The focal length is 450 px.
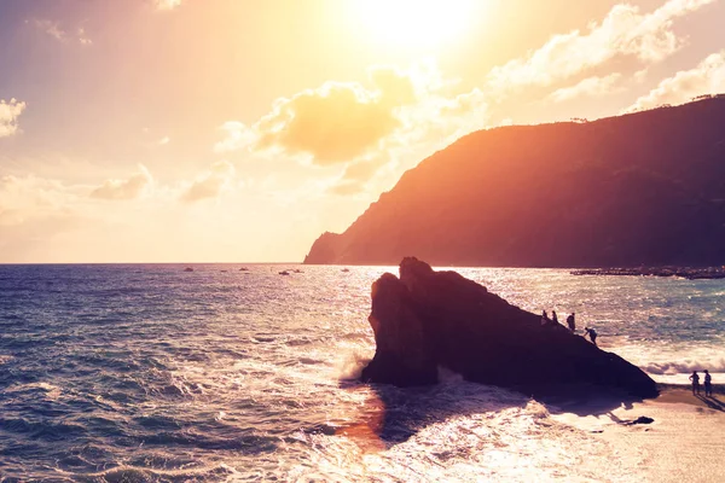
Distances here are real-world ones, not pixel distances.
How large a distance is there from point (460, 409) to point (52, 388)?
22.8m

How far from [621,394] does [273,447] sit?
19.1 m

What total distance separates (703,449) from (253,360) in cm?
2641

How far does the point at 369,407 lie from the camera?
22.8 meters

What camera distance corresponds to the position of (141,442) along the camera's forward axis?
18.2 meters

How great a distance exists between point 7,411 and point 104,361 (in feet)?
32.1

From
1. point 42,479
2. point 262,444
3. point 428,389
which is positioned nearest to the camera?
point 42,479

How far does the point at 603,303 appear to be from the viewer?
6694 centimetres

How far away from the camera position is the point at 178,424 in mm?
20172

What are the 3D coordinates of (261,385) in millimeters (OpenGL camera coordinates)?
(-6021, -8616, -26719)

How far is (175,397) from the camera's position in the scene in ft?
78.7

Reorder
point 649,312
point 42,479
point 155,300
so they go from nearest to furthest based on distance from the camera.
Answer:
point 42,479
point 649,312
point 155,300

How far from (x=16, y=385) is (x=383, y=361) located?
2158cm

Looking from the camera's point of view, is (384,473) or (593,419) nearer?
(384,473)

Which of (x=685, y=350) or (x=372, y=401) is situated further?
(x=685, y=350)

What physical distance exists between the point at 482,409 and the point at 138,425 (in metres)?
16.3

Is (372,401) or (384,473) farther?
(372,401)

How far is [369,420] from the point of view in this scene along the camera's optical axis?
2083 cm

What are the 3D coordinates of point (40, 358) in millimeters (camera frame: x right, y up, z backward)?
(-23733, -8594, -33000)

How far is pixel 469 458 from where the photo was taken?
16.7 meters

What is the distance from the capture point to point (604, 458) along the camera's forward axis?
16453mm

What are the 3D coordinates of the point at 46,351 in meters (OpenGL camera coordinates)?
(-24.70, -8.64, -35.00)

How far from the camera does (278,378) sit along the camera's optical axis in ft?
93.2
